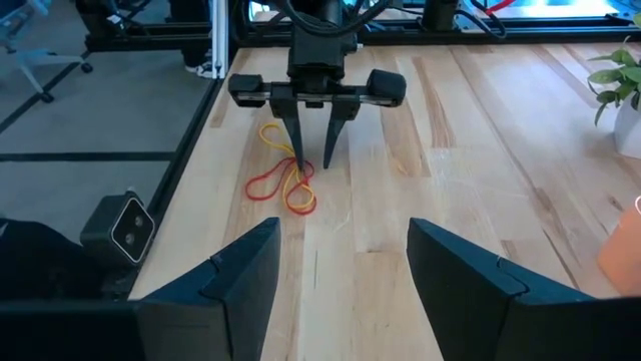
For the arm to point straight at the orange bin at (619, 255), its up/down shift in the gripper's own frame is 3.4 inches down.
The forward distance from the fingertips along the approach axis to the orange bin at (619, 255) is 4.7 inches.
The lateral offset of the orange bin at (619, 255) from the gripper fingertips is 8.7 inches to the right.
